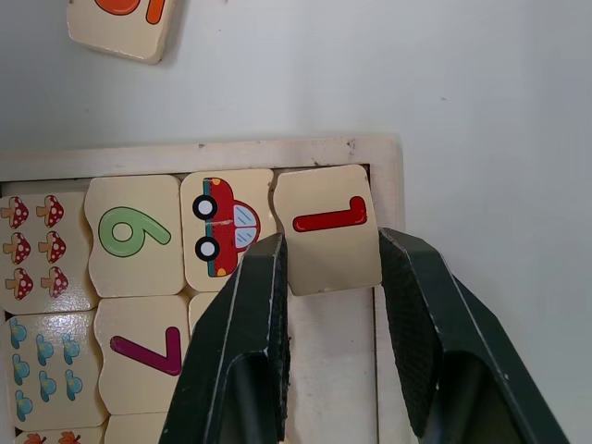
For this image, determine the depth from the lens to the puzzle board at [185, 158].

11.0 centimetres.

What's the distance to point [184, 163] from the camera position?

11.0 centimetres.

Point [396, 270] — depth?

8.8 centimetres.

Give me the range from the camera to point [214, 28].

11.1 centimetres.

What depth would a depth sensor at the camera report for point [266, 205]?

10.9 centimetres.

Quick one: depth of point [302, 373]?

11.4 centimetres.

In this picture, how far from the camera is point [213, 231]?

10.9 centimetres.

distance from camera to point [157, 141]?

11.2 centimetres.

